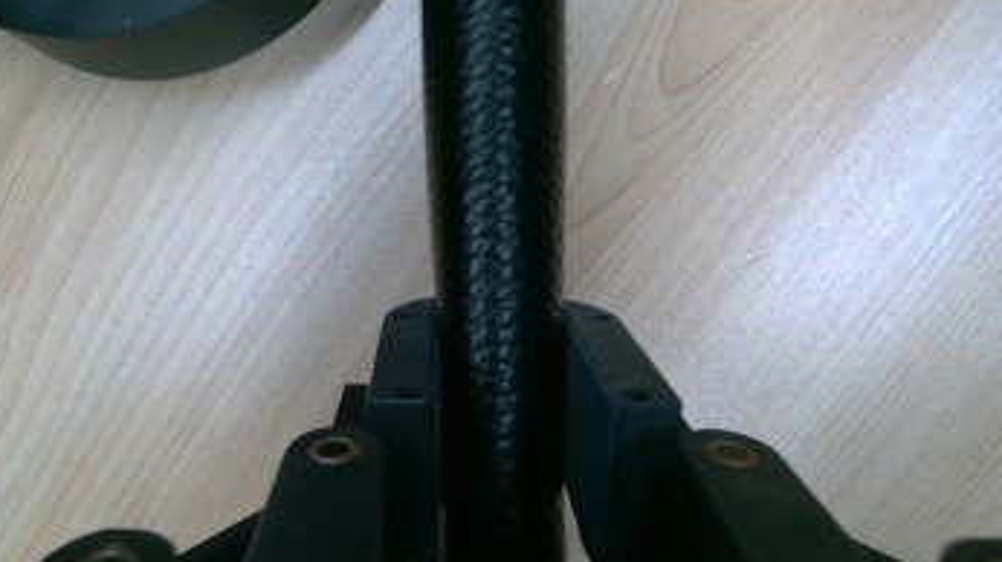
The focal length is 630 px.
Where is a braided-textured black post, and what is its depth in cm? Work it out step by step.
Pixel: (490, 7)
Endpoints: (441, 315), (560, 315)
Apparent size = 560 - 441 = 119 px
Real size ≈ 1.8 cm
Distance from the camera = focal length × real size / apparent size = 630 × 1.8 / 119 = 9.5 cm
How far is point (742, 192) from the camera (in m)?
0.166
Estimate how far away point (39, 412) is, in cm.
19.6
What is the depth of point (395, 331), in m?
0.102
